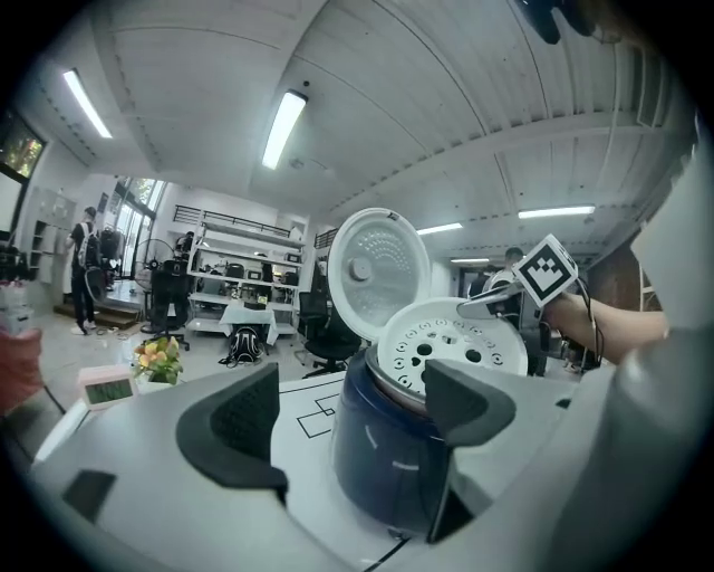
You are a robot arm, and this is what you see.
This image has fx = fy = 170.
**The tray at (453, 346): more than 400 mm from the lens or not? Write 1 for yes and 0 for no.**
0

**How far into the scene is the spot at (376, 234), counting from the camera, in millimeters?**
331 mm

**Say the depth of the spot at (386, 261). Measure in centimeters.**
34.6 cm

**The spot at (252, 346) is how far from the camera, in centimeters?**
184.6 cm

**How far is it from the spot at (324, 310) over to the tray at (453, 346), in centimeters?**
243.6 cm

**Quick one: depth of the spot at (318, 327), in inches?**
82.4 in

